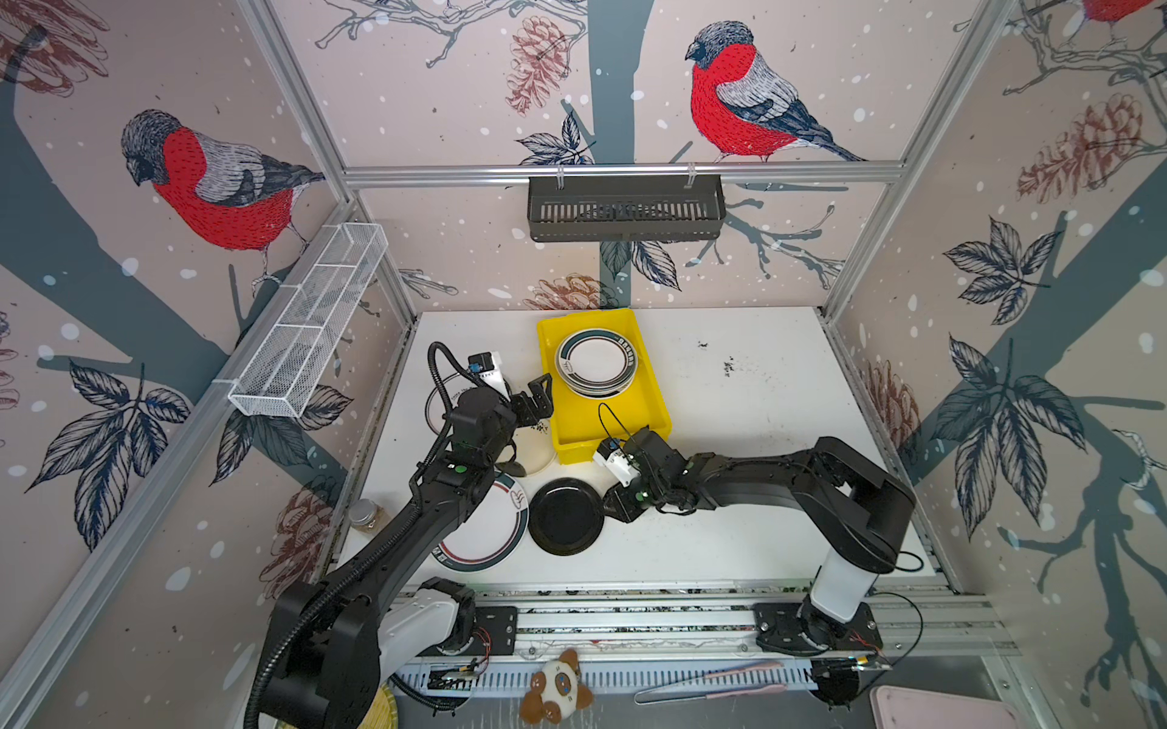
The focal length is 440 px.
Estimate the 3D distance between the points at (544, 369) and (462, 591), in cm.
47.6
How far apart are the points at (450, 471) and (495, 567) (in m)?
0.291
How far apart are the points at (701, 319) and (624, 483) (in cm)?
59.6
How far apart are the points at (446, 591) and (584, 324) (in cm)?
65.3
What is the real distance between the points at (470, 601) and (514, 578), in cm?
15.1
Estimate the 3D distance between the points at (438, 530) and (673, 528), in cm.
48.4
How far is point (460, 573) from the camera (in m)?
0.797
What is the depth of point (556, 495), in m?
0.889
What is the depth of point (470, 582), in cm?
80.5
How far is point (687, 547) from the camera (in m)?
0.844
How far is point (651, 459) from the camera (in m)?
0.716
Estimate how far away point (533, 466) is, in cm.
93.4
